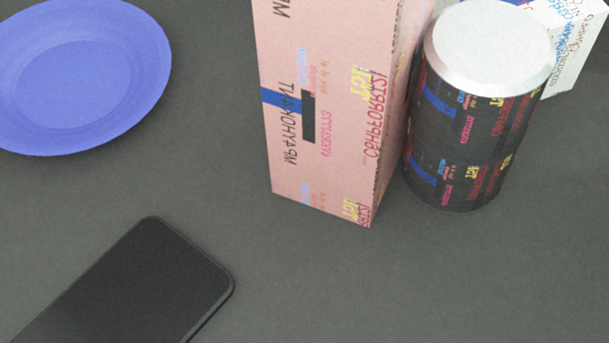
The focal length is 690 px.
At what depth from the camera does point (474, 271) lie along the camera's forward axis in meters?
0.41

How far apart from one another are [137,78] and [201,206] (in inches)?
4.42

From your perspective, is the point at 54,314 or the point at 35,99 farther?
the point at 35,99

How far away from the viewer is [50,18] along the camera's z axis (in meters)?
0.51

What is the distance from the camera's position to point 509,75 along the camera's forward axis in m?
0.33

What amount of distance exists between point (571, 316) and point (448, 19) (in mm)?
184

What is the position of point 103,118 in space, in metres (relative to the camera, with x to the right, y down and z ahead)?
(-0.137, -0.036, 0.468)

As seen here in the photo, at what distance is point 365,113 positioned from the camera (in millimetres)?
333

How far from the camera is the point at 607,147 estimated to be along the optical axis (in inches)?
17.90

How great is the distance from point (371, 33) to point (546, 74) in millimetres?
102

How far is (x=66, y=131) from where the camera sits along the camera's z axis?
18.16 inches

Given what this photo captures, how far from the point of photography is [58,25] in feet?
1.67

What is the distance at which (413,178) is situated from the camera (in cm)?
42.0

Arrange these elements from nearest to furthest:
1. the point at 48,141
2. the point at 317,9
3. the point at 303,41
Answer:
the point at 317,9
the point at 303,41
the point at 48,141

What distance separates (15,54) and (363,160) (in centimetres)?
28.3

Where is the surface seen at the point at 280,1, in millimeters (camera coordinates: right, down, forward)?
(-10, -73, 294)

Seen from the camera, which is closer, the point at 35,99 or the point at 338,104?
the point at 338,104
